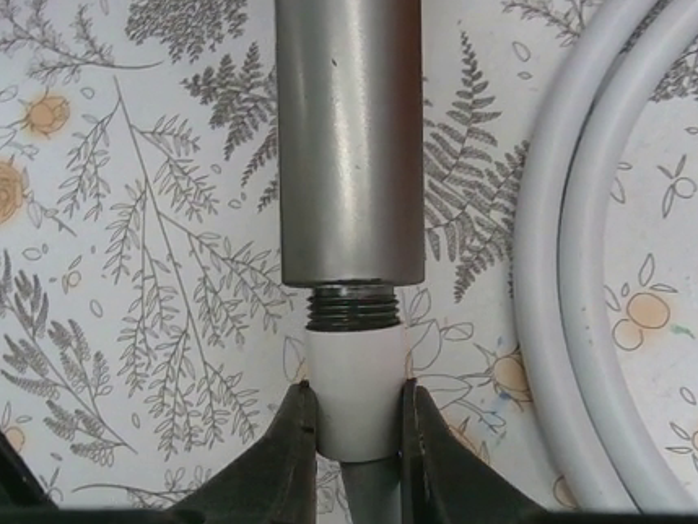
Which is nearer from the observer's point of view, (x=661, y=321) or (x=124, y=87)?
(x=661, y=321)

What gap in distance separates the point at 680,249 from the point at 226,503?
172 mm

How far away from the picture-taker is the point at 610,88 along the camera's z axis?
204mm

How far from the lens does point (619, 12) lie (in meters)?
0.208

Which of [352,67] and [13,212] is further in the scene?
[13,212]

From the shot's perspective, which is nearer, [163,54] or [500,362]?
[500,362]

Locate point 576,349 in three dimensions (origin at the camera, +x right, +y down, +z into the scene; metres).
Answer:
(0.069, 0.026, 0.190)

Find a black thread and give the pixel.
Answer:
[352,306]

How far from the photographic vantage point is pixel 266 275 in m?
0.234

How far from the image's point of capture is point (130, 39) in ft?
0.899

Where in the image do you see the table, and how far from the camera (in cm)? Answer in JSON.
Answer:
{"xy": [680, 272], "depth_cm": 19.6}

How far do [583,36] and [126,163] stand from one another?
0.176 metres

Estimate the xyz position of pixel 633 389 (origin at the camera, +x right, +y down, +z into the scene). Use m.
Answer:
(0.088, 0.040, 0.192)

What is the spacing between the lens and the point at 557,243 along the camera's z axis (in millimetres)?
201

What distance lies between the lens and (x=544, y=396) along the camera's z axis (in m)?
0.191

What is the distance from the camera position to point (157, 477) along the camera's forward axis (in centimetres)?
22.8

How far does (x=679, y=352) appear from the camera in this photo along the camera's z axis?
0.191 meters

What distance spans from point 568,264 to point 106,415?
0.572ft

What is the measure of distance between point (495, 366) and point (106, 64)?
0.200m
